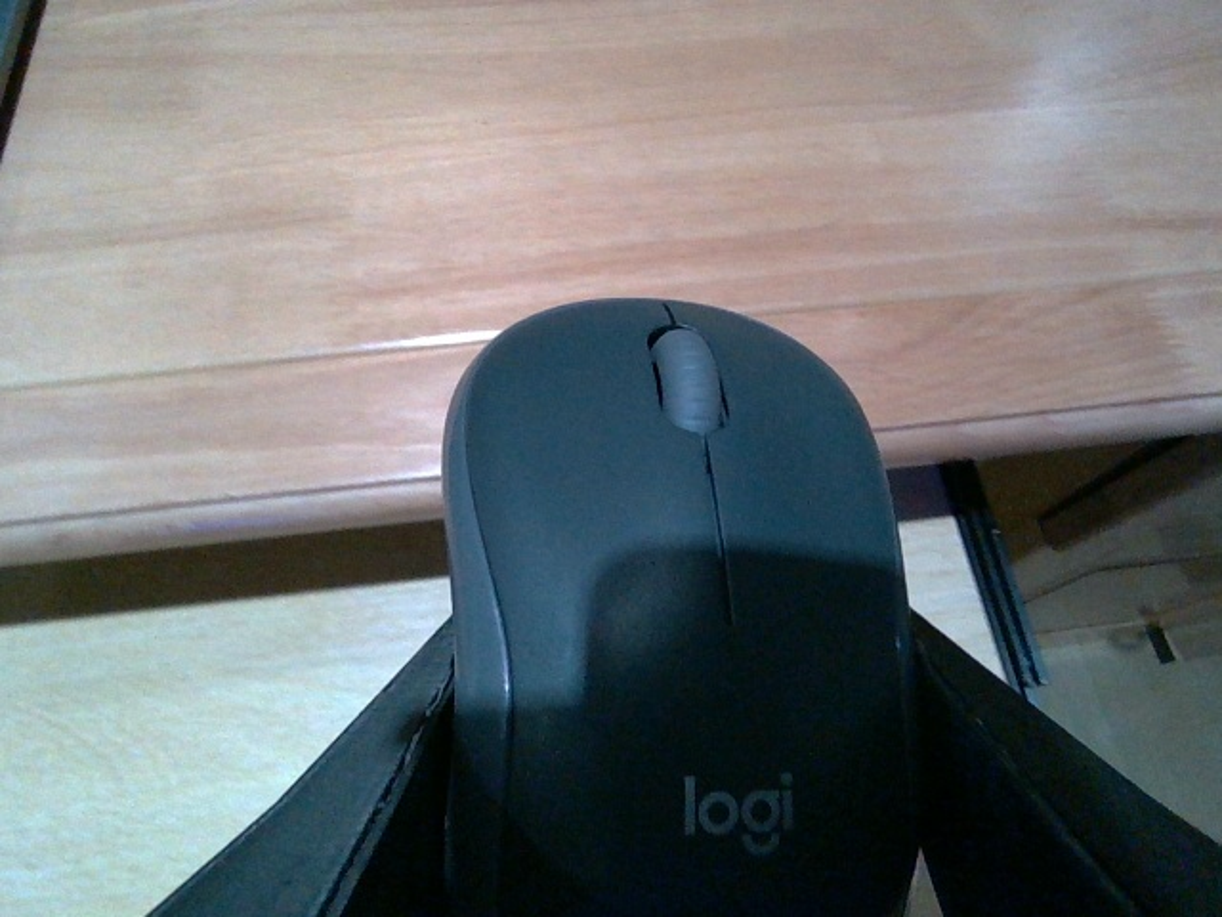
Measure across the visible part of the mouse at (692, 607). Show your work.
Physical span ≈ 5.1 cm
Endpoints: (454, 609), (906, 607)
Span in the image = sqrt((906 - 454)^2 + (609 - 607)^2) = 452 px
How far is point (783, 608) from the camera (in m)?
0.081
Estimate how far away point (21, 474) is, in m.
0.189
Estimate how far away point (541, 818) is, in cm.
7.2
